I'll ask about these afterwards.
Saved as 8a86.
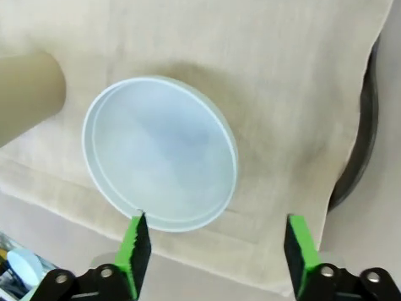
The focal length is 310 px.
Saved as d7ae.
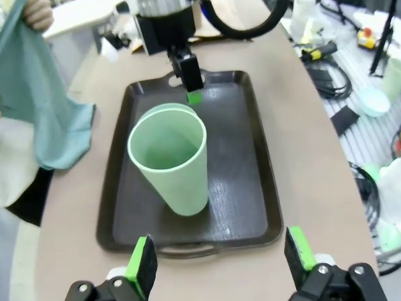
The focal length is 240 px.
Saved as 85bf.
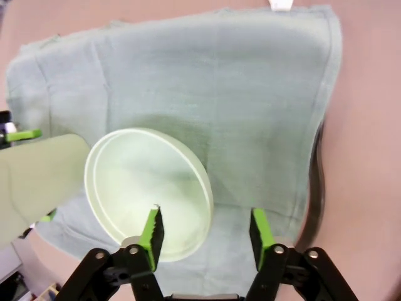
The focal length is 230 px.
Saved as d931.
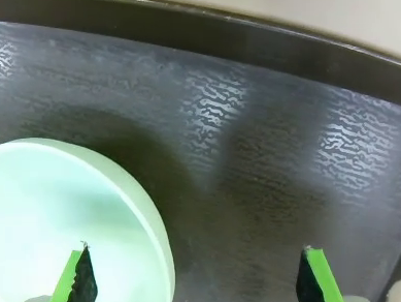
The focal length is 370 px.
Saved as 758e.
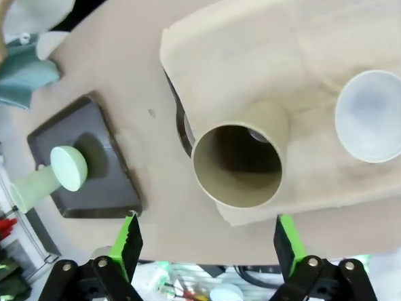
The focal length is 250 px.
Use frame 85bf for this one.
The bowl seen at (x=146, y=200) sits 20.8 cm from the camera.
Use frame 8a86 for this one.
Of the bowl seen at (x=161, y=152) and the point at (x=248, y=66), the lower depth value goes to the point at (x=248, y=66).
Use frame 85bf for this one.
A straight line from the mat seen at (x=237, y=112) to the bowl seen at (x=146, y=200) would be 11.5 cm long.
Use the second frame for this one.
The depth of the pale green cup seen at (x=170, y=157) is 34.3 cm.
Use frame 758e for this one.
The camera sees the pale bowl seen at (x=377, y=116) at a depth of 27.1 cm.
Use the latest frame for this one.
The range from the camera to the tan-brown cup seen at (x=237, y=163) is 29.2 cm.
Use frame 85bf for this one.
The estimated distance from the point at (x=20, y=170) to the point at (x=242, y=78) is 19.4 cm.
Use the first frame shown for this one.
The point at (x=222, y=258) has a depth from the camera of 27.0 cm.
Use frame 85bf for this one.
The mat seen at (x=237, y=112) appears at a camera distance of 18.1 cm.
